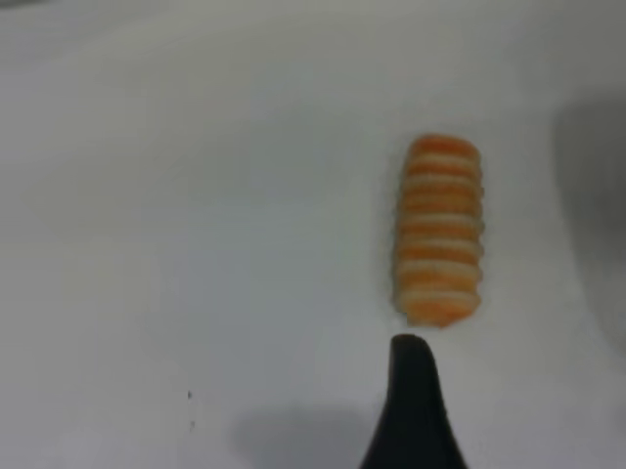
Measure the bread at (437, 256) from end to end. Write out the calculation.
True size ≈ 14.9 cm
Edge pixels: (434, 326), (444, 135)
Apparent size = √((444 - 434)² + (326 - 135)²) = 191 px
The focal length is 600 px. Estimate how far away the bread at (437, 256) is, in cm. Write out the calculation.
Depth = focal length · true size / apparent size = 600 · 14.9 / 191 = 46.8 cm
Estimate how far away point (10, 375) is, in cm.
45.7
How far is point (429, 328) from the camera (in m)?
0.45
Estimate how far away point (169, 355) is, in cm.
45.6
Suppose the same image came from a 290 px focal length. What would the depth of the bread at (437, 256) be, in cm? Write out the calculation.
Depth = focal length · true size / apparent size = 290 · 14.9 / 191 = 22.6 cm
